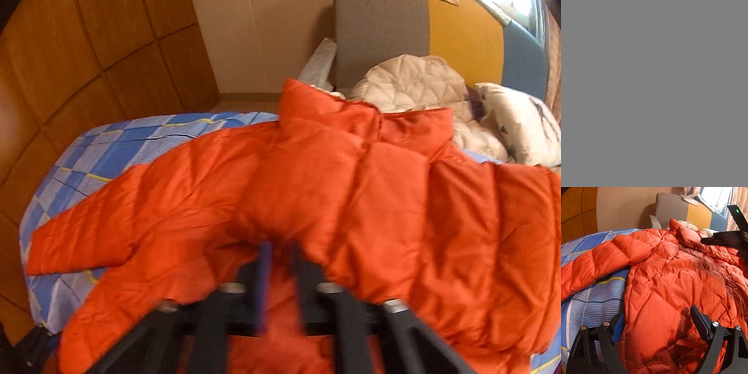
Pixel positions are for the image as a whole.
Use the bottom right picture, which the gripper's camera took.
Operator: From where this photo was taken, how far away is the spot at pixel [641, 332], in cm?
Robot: 8.2
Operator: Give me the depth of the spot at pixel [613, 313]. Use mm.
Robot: 124
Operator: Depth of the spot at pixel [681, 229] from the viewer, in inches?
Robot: 10.1
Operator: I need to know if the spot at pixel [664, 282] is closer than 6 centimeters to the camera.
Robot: No.
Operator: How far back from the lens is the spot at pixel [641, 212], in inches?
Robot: 39.3
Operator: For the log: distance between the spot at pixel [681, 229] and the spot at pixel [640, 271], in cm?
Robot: 21.5
